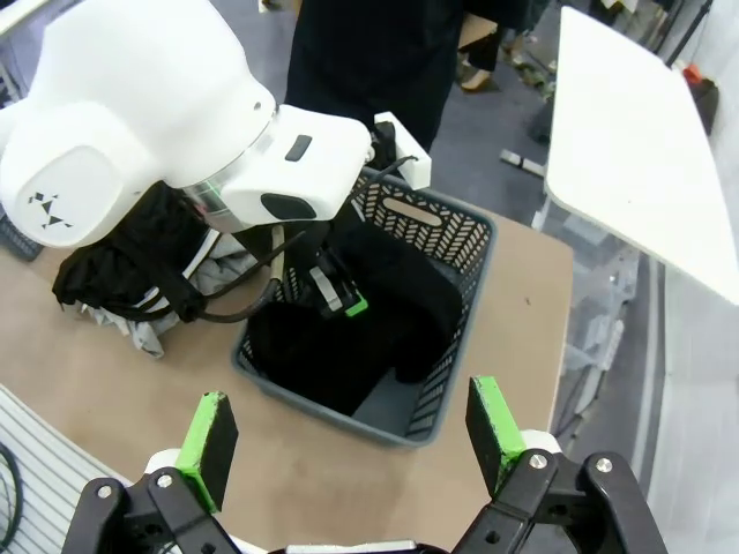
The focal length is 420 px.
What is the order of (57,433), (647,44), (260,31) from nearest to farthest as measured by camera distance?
(57,433), (647,44), (260,31)

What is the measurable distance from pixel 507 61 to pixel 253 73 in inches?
67.30

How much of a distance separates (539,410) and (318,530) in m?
0.339

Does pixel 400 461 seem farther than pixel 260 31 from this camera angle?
No

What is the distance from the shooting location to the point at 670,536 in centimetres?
102.0

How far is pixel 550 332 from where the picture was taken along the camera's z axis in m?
0.600

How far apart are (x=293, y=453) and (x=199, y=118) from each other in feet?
1.350

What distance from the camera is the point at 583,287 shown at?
3.524 feet

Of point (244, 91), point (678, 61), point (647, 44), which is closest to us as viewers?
point (244, 91)

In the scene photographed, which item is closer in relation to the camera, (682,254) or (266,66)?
(682,254)

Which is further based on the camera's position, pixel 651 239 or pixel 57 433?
pixel 651 239

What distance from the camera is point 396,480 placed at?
1.580 feet

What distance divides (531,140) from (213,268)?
2105 mm

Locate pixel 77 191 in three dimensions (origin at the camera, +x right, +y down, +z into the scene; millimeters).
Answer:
(-152, -50, 177)

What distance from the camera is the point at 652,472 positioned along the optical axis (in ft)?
4.266

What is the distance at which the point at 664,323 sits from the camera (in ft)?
5.407

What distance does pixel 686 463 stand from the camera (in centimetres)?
114.1

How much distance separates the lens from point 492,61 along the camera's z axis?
7.140 ft

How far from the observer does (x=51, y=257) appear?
1.812 ft

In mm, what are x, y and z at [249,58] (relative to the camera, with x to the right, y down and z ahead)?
(-718, -1380, 2195)

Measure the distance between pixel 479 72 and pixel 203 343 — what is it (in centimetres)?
239.4

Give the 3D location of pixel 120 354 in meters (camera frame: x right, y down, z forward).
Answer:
(-0.344, 0.093, 0.505)

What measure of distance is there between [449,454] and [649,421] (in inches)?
57.93
